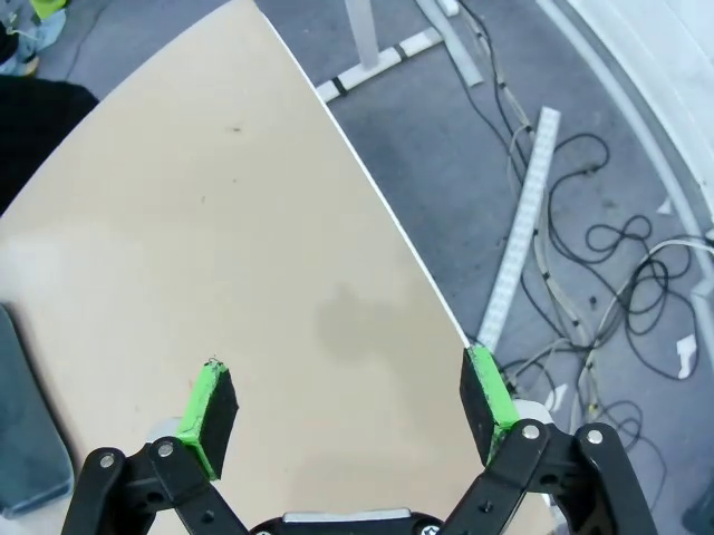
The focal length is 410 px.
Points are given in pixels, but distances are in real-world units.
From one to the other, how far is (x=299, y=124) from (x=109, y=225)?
0.718 feet

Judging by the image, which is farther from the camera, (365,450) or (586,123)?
(586,123)

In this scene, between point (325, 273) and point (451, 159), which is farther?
point (451, 159)

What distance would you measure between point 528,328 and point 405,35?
0.898 m

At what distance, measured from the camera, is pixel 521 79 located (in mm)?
996

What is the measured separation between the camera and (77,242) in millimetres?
361

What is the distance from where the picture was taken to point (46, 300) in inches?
14.43

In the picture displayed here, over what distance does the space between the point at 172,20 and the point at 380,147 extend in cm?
89.6

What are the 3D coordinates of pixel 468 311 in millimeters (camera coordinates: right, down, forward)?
(264, 90, 986)

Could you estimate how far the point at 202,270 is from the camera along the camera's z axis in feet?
1.095

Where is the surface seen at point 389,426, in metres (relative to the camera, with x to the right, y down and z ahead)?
(0.021, 0.116, 0.297)

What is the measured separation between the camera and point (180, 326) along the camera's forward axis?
33.4 cm

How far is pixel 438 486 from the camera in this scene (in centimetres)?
28.7

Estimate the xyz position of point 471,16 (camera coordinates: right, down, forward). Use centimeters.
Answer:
(33.2, -79.1, 102.8)

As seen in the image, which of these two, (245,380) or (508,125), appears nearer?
(245,380)

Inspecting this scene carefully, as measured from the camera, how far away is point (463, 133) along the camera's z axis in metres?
1.010

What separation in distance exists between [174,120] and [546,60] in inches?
42.40

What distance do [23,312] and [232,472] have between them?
0.336 meters

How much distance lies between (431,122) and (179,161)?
0.824 metres

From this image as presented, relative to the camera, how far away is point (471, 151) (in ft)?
3.296

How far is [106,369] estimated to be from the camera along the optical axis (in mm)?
345
